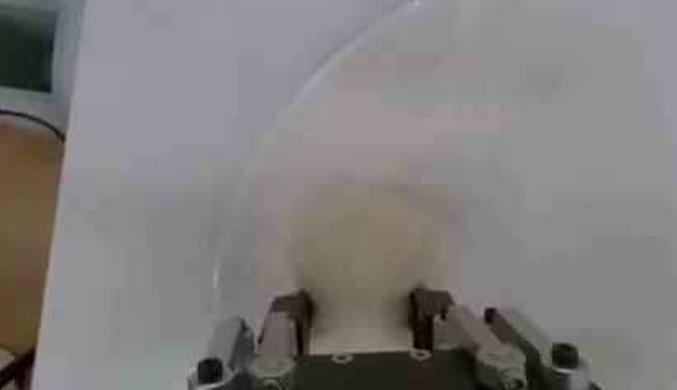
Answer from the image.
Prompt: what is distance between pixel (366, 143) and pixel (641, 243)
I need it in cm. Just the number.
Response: 13.7

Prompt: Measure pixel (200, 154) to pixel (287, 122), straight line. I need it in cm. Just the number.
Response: 4.7

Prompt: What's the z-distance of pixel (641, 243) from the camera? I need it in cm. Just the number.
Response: 25.5

